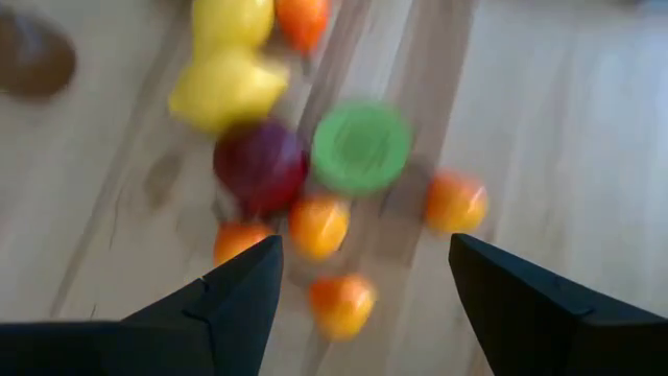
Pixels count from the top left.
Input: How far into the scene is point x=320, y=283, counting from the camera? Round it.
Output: 7 in
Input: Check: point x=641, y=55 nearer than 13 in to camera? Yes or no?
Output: Yes
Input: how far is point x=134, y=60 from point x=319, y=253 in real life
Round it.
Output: 7 in
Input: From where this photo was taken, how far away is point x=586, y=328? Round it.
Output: 2 in
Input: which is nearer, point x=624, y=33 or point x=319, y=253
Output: Point x=319, y=253
